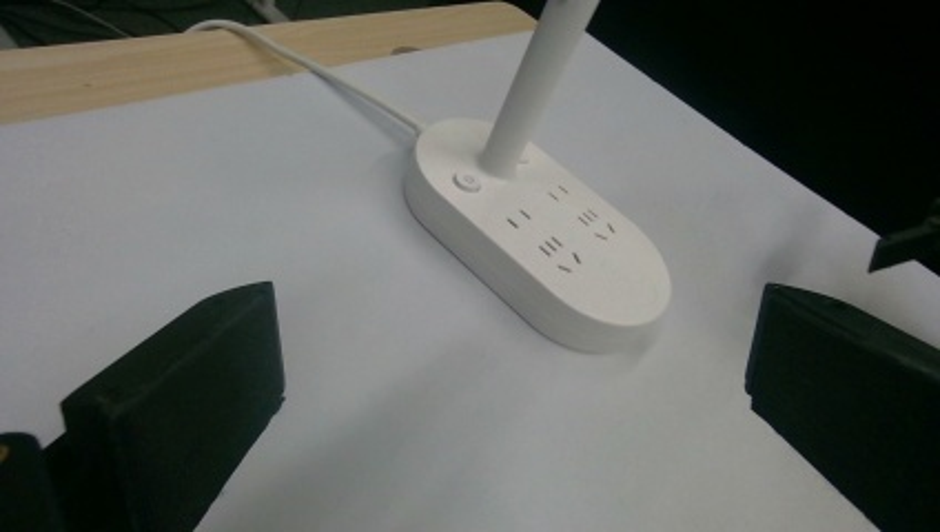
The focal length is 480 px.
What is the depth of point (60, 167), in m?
0.23
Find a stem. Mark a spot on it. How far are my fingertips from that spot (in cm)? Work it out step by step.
Where the fingertips would meet: at (511, 298), depth ≈ 11.4 cm
Stem: at (530, 89), depth ≈ 24.7 cm
Ahead = object depth - fingertip depth = 24.7 - 11.4 = 13.3 cm
Right of the fingertips ≈ 2.2 cm
Down from the fingertips ≈ -9.8 cm
Straight-line distance = √(ahead² + right² + down²) = √(13.3² + 2.2² + (-9.8)²) = 16.7 cm
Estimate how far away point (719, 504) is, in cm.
23.5
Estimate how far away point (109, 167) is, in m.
0.24
